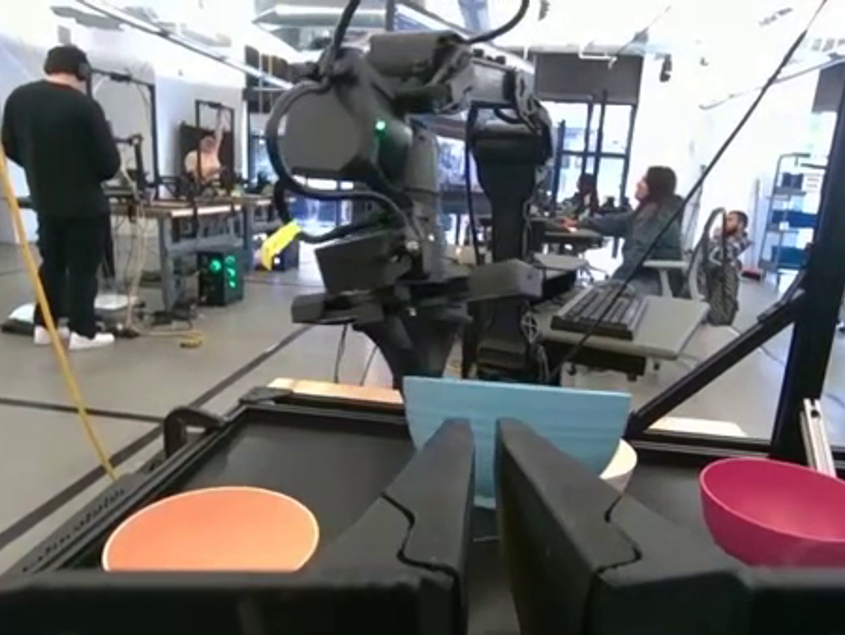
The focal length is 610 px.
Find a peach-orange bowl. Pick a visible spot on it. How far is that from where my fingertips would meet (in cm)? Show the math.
Where the fingertips would meet: at (485, 450), depth: about 11.0 cm
Peach-orange bowl: at (222, 528), depth: about 49.2 cm
Forward = object depth - fingertip depth = 49.2 - 11.0 = 38.2 cm
Right of the fingertips: about -17.8 cm
Down from the fingertips: about 13.1 cm
Straight-line distance = sqrt(forward^2 + right^2 + down^2) = sqrt(38.2^2 + (-17.8)^2 + 13.1^2) = 44.1 cm
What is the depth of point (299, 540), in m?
0.47
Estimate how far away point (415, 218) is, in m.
0.41
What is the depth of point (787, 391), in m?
0.74
